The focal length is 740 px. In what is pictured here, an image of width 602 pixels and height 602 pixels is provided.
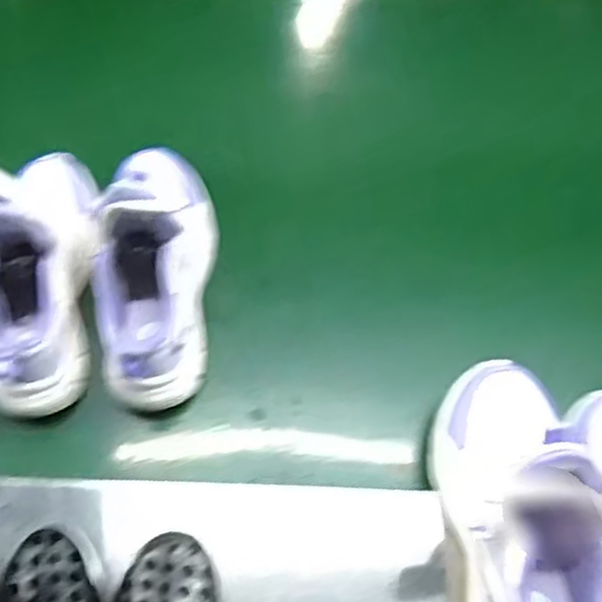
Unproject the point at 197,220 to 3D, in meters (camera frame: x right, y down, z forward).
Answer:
(-0.098, -0.075, 0.696)

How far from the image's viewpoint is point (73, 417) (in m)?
0.68

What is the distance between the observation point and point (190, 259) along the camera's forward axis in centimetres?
67.7

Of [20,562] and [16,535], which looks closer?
[20,562]

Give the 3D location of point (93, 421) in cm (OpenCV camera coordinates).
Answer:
(-19.7, 11.5, 68.4)

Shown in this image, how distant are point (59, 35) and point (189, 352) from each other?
41.1 centimetres

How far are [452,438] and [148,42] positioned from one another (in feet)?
1.83

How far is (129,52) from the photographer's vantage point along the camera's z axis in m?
0.84

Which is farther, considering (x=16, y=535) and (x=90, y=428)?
(x=90, y=428)

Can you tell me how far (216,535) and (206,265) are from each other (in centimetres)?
24.6

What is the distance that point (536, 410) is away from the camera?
58.8 centimetres

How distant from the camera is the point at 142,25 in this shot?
32.99 inches

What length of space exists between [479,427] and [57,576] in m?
0.34

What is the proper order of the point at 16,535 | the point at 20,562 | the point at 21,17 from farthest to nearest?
1. the point at 21,17
2. the point at 16,535
3. the point at 20,562

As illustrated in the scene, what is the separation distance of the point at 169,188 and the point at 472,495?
374 millimetres

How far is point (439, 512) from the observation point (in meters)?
0.61

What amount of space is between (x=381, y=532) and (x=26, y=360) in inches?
12.71

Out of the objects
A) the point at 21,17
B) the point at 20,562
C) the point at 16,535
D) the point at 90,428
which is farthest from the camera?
the point at 21,17

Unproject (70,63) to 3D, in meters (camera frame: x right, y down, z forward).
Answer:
(-0.256, -0.262, 0.818)

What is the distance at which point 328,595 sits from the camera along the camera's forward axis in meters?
0.55

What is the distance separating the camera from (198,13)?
2.792 ft

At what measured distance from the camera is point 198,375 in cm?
64.5
